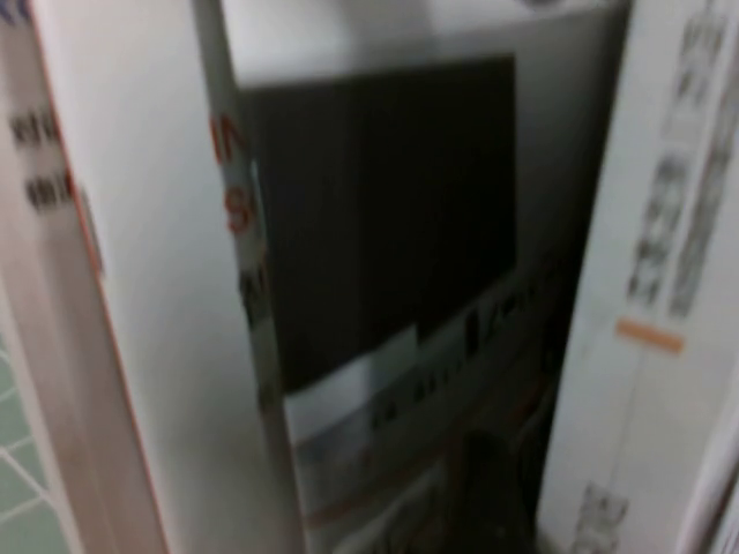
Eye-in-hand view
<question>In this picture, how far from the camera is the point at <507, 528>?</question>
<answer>~80 mm</answer>
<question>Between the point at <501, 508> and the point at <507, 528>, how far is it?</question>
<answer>~4 mm</answer>
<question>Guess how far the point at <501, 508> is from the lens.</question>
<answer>~84 mm</answer>
